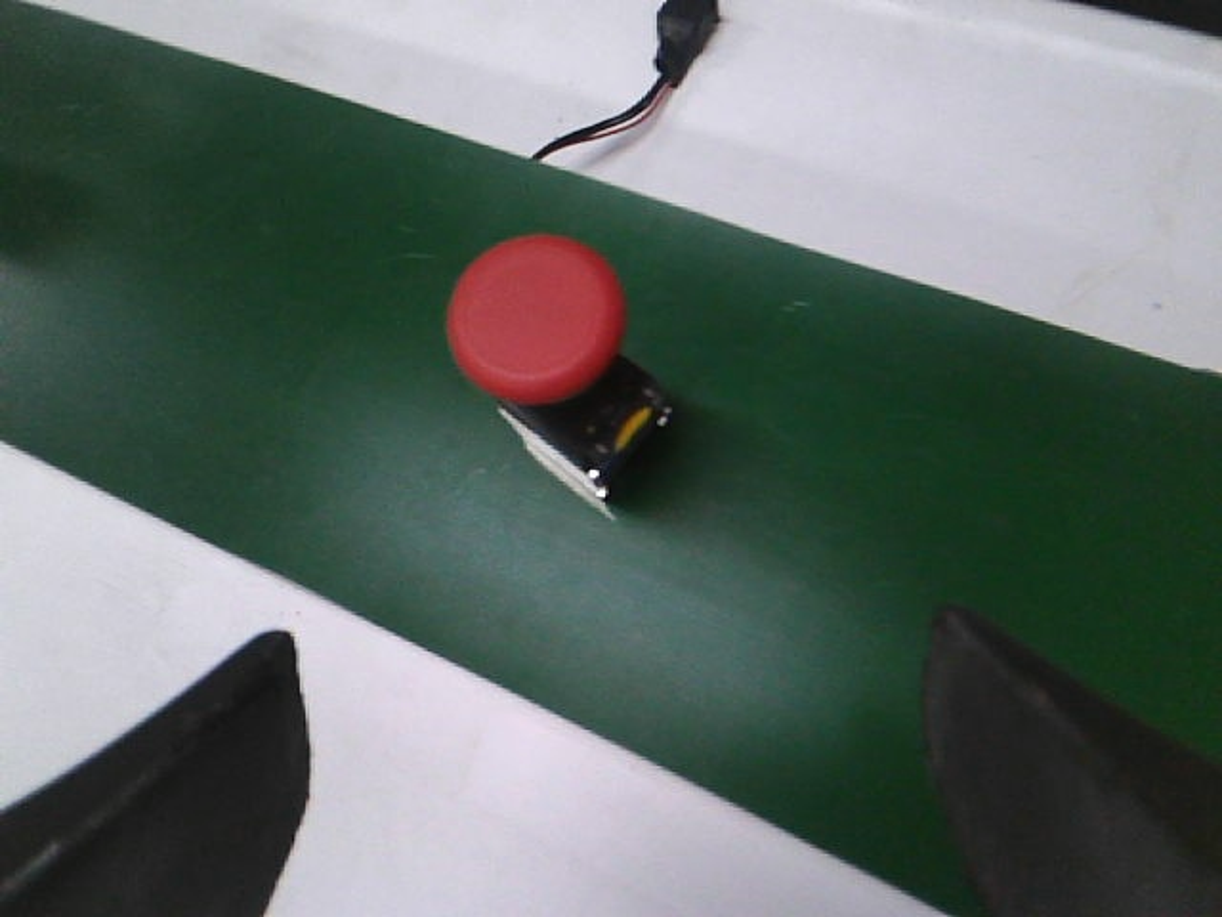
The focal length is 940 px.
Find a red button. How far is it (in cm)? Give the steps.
Position in the image: (537, 319)
Endpoints: (447, 319), (625, 319)
Apparent span = 625 - 447 = 178 px
Actual span ≈ 3.4 cm
Depth = focal length × actual span / apparent span = 940 × 3.4 / 178 = 18.0 cm
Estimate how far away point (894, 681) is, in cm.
23.1
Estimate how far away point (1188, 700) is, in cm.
22.1
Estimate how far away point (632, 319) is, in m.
0.272
